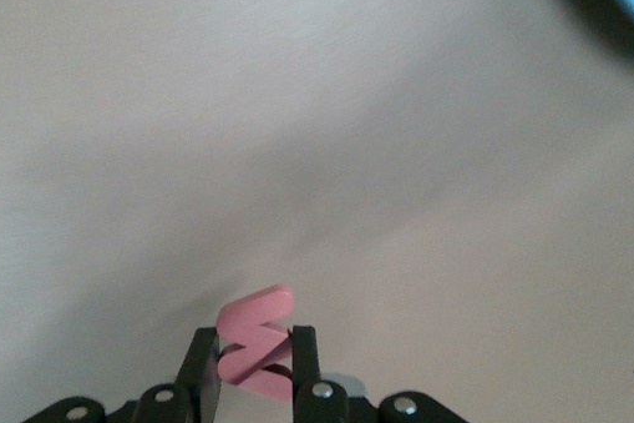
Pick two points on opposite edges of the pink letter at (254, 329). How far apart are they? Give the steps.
Real size ≈ 3.1 cm
Edges: (253, 392), (255, 293)
Size in the image = √((255 − 253)² + (392 − 293)²) = 99 px
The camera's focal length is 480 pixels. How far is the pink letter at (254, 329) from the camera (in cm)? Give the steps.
Distance from the camera = focal length × real size / size in the image = 480 × 3.1 / 99 = 15.0 cm
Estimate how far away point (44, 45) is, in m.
0.199
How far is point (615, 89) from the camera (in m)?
0.232
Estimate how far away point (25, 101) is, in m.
0.202
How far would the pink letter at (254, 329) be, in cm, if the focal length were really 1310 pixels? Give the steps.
Distance from the camera = focal length × real size / size in the image = 1310 × 3.1 / 99 = 41.0 cm
